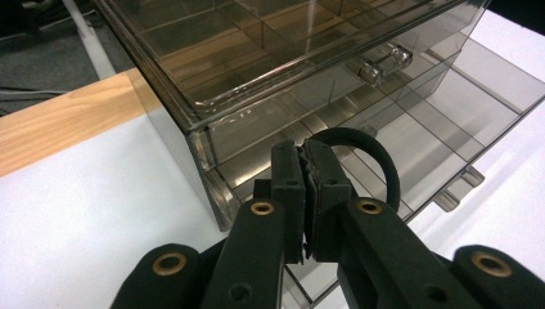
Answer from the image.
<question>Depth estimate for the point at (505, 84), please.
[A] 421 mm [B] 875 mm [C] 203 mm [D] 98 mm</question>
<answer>[C]</answer>
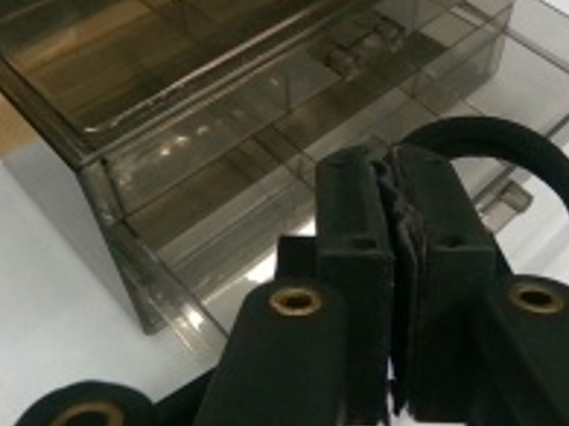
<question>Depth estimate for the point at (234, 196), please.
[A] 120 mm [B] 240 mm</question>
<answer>[B]</answer>
